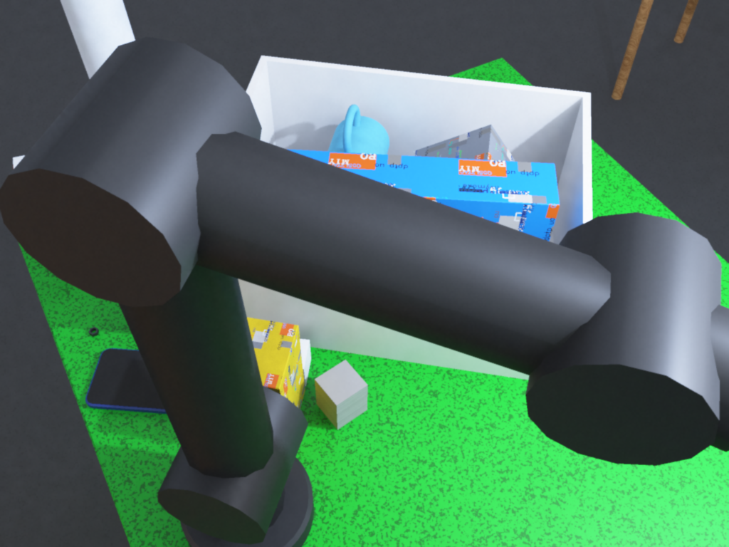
Q: The block located at (341, 394) closer than 1 meter to the lens?
A: Yes
Q: Give the depth of the spot at pixel (460, 263) relative to the camera.
A: 0.393 meters
Q: Would you say the spot at pixel (258, 265) lies more than 0.9 meters from where the camera is?
A: No
Q: Depth ordering question: the spot at pixel (689, 298) in front of the spot at pixel (82, 546) relative to the camera?
A: Yes
Q: How far are the block located at (341, 394) and the spot at pixel (460, 263) from each other?
A: 0.426 meters
Q: Camera distance of the spot at pixel (565, 212)?
A: 0.920 meters
